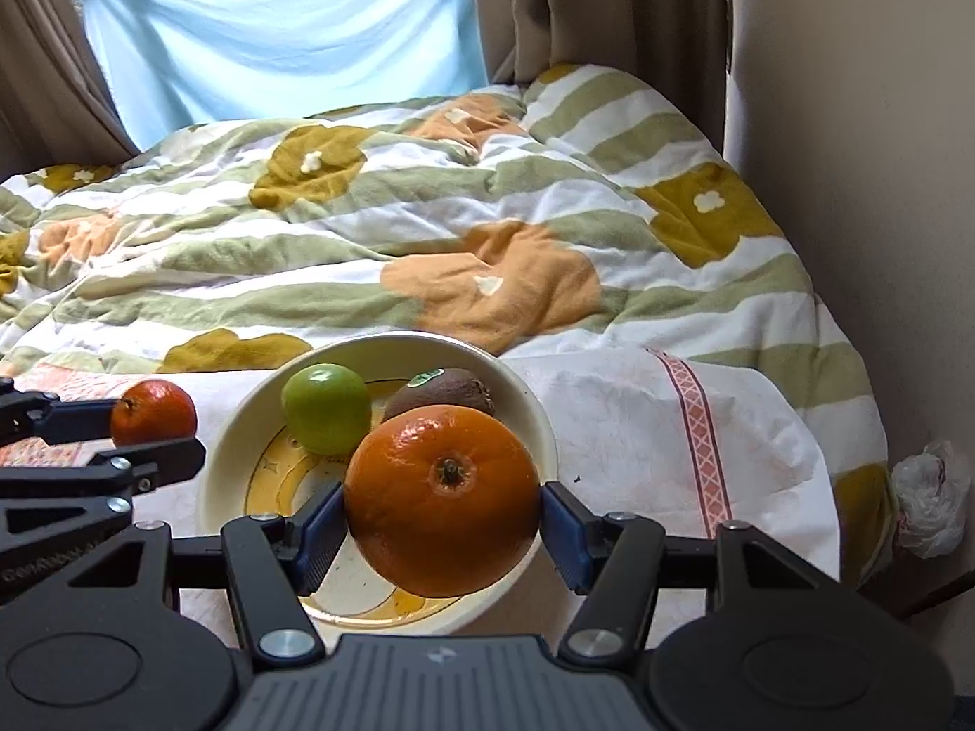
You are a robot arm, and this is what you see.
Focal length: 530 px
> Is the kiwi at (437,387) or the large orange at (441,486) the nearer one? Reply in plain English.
Should be the large orange.
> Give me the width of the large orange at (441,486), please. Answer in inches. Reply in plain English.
Roughly 1.9 inches.
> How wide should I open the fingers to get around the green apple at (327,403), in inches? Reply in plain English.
Approximately 2.0 inches.
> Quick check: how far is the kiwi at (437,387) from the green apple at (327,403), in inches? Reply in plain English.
2.4 inches or so.
